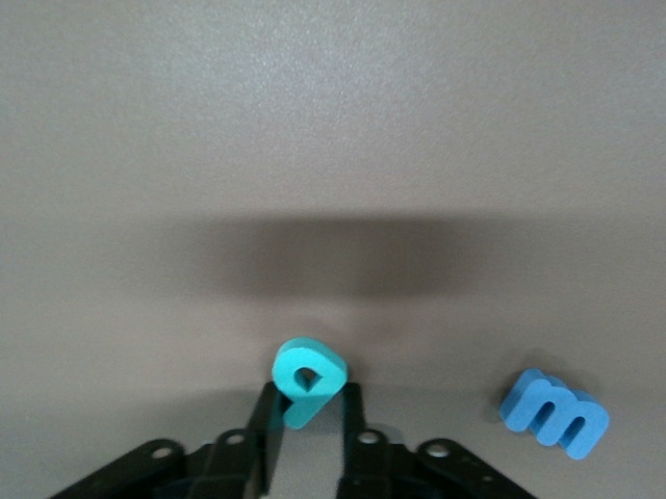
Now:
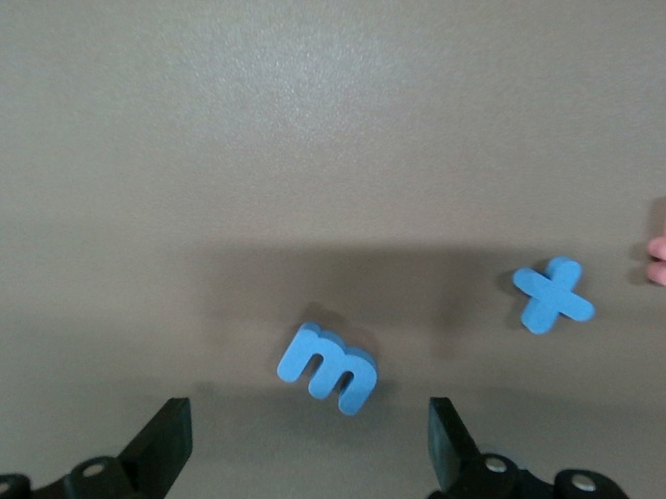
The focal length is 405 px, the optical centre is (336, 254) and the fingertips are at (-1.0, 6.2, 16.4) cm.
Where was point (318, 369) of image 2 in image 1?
[549, 417]
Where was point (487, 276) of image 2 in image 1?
out of view
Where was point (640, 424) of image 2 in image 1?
out of view
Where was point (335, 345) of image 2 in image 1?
[568, 393]
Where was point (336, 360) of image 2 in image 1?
[568, 407]
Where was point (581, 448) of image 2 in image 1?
out of view
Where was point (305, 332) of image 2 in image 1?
[538, 381]
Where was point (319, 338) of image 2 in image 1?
[553, 387]
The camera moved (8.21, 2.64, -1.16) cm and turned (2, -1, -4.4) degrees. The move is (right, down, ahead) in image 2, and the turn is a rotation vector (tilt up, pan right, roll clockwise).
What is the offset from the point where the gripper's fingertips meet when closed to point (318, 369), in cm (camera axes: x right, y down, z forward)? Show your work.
Match in image 1: (549, 417)
Lens distortion: small
With the camera's turn undone = (549, 417) rotated by (-2, 1, 4.4) degrees = (547, 452)
Disparity in x = 547 - 318 = 229 px
Pixels from centre = 547 - 336 = 211 px
Depth = (focal length * move right - pixels from centre * move ahead) / disparity = (405 * 8.21 - 211 * (-1.16)) / 229 = (3325.05 - (-244.76)) / 229 = 3569.81 / 229 = 15.6 cm
Right of the camera = (x - centre x) * depth / focal length = (318 - 336) * 15.6 / 405 = -0.7 cm
Down from the camera = (y - centre y) * depth / focal length = (369 - 254) * 15.6 / 405 = 4.4 cm
Offset = (right, down, depth) - fingertips = (-0.7, 4.4, 15.6) - (-1.0, 6.2, 16.4) = (0.3, -1.8, -0.8) cm
Would closing now pinch that exact spot? no
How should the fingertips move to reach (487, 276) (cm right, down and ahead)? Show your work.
Match in image 1: out of view, so can't triangulate
Estimated depth ~ 15.1 cm
Right of the camera = (x - centre x) * depth / focal length = (487 - 336) * 15.1 / 405 = 5.6 cm
Down from the camera = (y - centre y) * depth / focal length = (276 - 254) * 15.1 / 405 = 0.8 cm
Offset = (right, down, depth) - fingertips = (5.6, 0.8, 15.1) - (-1.0, 6.2, 16.4) = (6.6, -5.4, -1.3) cm
Would closing now pinch that exact spot? no
